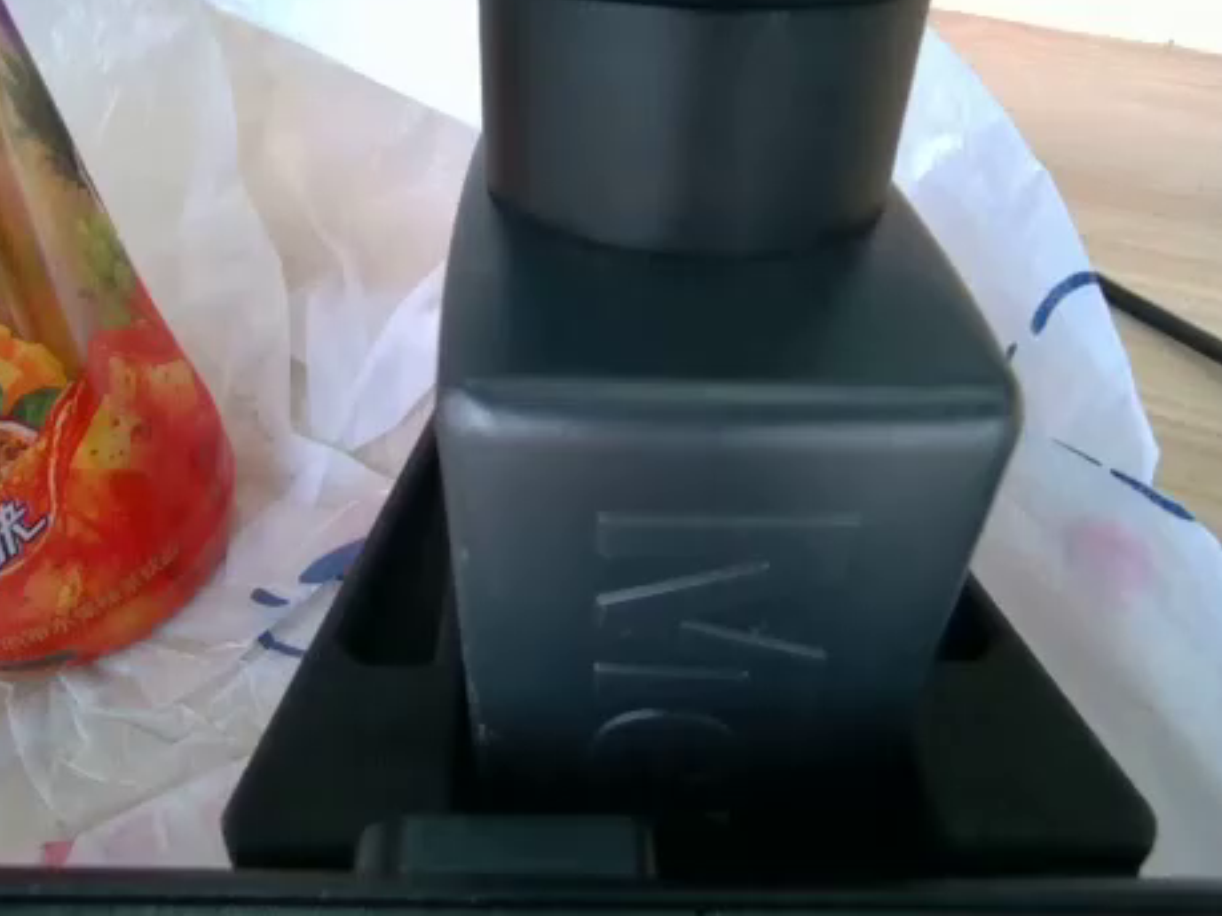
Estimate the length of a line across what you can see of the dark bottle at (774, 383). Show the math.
Actual span ≈ 3.4 cm
Edges: (440, 383), (1013, 383)
Span in pixels = 1013 - 440 = 573 px
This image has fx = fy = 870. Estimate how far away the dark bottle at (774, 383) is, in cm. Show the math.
Distance = focal length × actual span / span in pixels = 870 × 3.4 / 573 = 5.2 cm
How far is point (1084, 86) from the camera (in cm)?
30.5
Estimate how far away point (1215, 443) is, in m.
0.19
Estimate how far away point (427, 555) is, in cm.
9.0
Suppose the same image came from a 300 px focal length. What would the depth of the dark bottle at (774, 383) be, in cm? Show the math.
Distance = focal length × actual span / span in pixels = 300 × 3.4 / 573 = 1.8 cm
